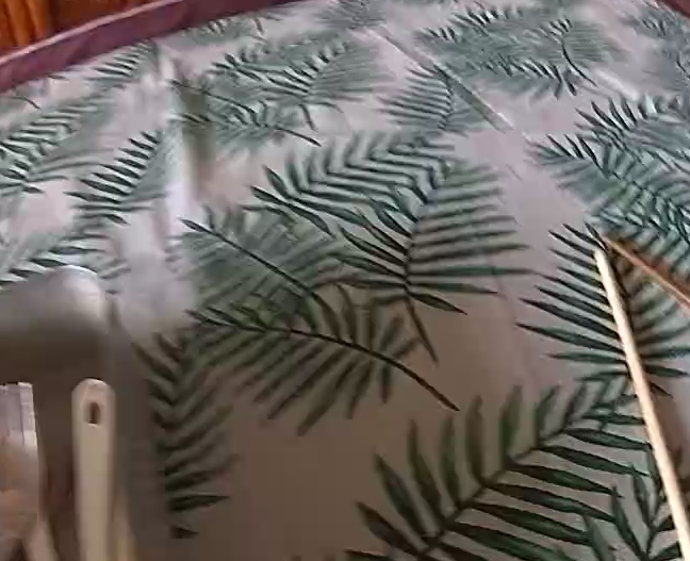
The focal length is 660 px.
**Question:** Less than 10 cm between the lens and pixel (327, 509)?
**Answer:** no

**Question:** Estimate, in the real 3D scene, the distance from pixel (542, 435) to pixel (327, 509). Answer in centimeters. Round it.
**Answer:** around 8 cm

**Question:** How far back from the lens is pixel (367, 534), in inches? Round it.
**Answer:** around 8 in

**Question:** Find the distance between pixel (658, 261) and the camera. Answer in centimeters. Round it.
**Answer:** around 30 cm

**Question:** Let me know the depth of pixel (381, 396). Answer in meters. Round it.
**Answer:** around 0.25 m

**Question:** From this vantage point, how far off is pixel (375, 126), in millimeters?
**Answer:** around 412 mm

